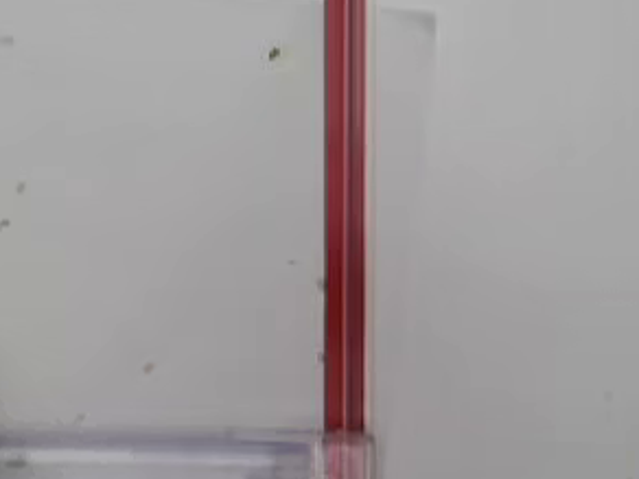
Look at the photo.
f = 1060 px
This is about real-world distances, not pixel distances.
Query: Give an estimate of the distance between point <445, 75> and point <5, 79>. A rough figure will do. Say it as you would aloud.
Result: eleven centimetres
Query: Give an estimate of the distance between point <152, 458> and point <320, 388>. A rough figure will do. Say it as you would aloud.
Result: five centimetres
Query: Give an estimate of the distance between point <130, 477> and point <106, 3>. A rough figure will do. Say it as you would aloud.
Result: twelve centimetres
Query: Would you say point <106, 3> sits under 14 centimetres away from the camera? Reply YES or NO.
Result: NO
